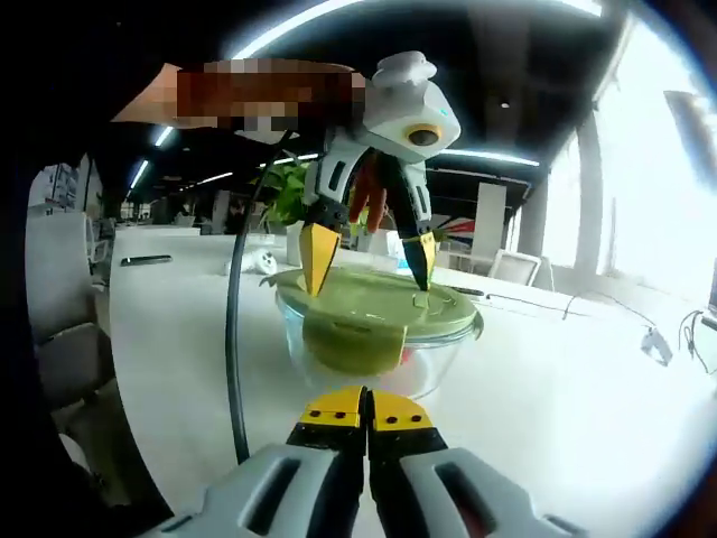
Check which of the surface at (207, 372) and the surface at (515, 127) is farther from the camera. the surface at (515, 127)
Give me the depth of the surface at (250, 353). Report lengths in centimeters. approximately 26cm
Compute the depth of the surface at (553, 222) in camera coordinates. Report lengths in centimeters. approximately 301cm
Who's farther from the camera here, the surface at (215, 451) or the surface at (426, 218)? the surface at (426, 218)
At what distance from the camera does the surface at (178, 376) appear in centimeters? approximately 17cm
